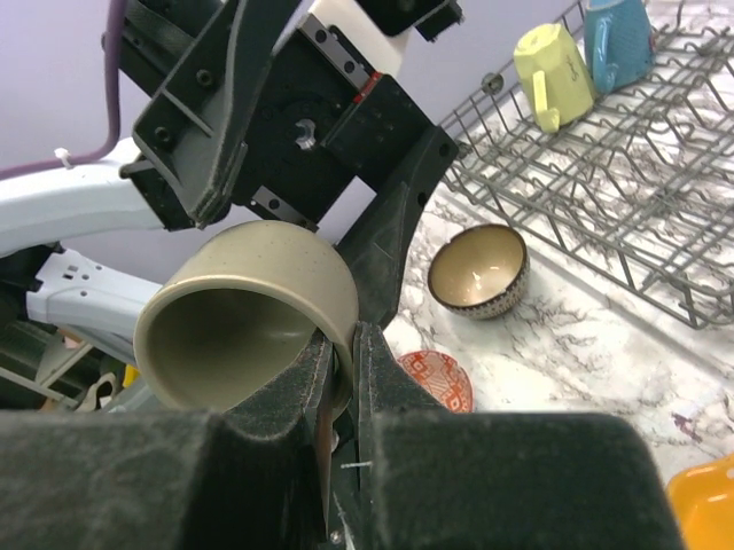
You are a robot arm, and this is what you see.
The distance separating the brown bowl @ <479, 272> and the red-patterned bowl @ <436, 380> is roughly 144 millimeters.
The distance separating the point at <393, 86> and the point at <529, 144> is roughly 469 millimeters.
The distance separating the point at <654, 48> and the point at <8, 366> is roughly 2751 millimeters.
